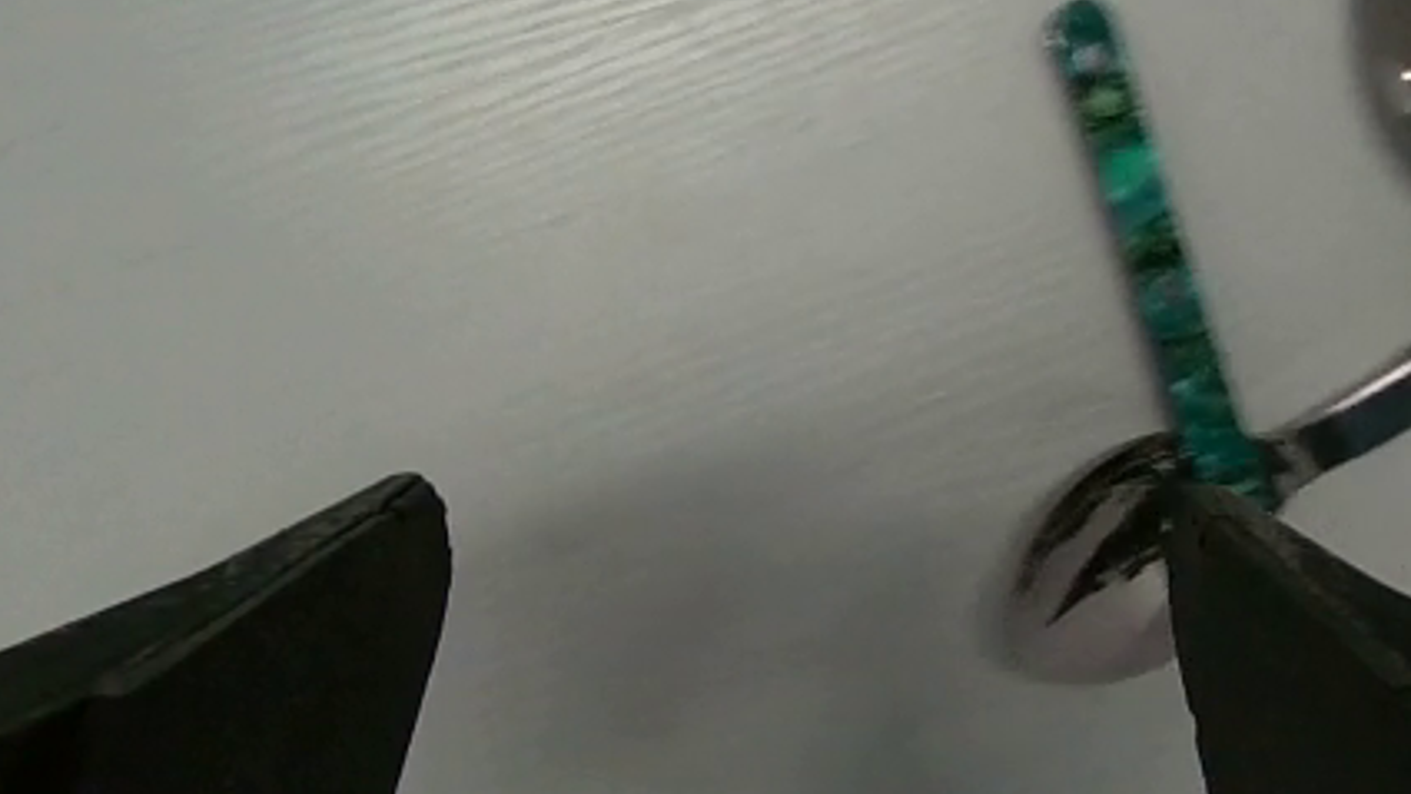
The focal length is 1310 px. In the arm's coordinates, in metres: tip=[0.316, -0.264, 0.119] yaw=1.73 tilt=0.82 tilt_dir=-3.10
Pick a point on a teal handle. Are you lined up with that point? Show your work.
Teal handle: pixel (1157, 270)
Going straight down, the gripper lands at: (758, 411)
Error right in the picture ≈ 0.074 m
Error up in the picture ≈ 0.028 m
Picture right, in the arm's axes = (cos(yaw), sin(yaw)) = (cos(1.73), sin(1.73)) = (-0.159, 0.987)
Picture up, in the arm's axes = (-sin(yaw), cos(yaw)) = (-0.987, -0.159)
Move = error right × picture right + error up × picture up = 0.074 × (-0.159, 0.987) + 0.028 × (-0.987, -0.159) = (-0.039, 0.069) m
Target = tip + move = (0.316, -0.264) + (-0.039, 0.069) = (0.277, -0.195) m
Length of the move = √((-0.039)² + 0.069²) = 0.079 m
Lined up (within 0.02 m)? 0.079 ≥ 0.02, so no
